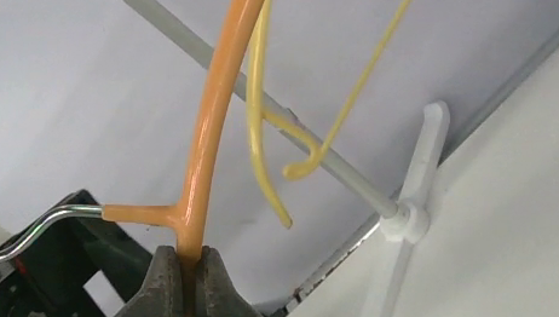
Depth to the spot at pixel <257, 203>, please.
78.2 cm.
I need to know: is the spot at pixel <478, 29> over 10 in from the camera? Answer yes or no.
Yes.
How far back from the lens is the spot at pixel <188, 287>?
10.6 cm.
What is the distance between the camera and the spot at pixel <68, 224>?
30.7 cm.
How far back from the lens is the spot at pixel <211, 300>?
9.9 cm.
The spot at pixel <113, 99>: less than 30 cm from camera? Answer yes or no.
No.
